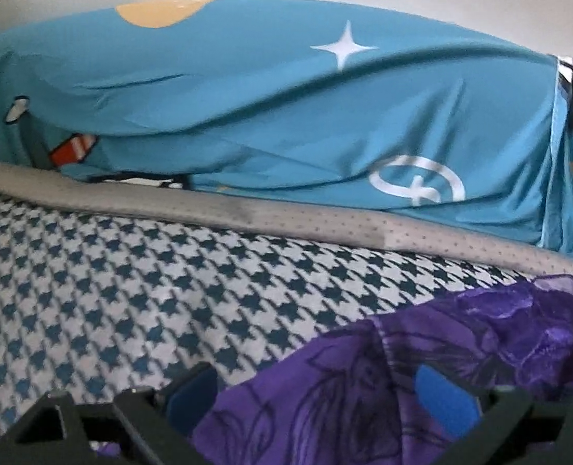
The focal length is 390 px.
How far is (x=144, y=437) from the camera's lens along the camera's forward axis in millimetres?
68

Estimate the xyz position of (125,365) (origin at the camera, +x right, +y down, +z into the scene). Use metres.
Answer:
(-0.095, 0.074, 0.203)

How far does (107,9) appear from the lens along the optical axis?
0.32 metres

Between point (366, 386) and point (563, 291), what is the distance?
161mm

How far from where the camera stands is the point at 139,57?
30.5 cm

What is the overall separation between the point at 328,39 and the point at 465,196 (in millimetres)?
164

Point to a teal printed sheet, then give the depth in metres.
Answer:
(262,118), 0.303 metres

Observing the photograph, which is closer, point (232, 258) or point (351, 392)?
point (351, 392)

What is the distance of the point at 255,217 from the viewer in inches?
12.01

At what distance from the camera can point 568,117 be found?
239 mm

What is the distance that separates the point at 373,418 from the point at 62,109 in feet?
1.24

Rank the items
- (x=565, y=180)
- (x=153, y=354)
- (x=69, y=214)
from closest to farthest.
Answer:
1. (x=153, y=354)
2. (x=565, y=180)
3. (x=69, y=214)

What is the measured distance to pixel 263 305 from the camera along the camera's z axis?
242 millimetres

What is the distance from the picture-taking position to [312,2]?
0.28 meters

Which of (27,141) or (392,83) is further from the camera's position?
(27,141)

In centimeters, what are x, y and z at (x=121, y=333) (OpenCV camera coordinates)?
(-10.3, 6.0, 22.0)

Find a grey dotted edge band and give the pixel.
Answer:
[262, 216]

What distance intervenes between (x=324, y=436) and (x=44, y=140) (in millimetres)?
391

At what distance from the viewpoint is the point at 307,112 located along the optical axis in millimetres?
293
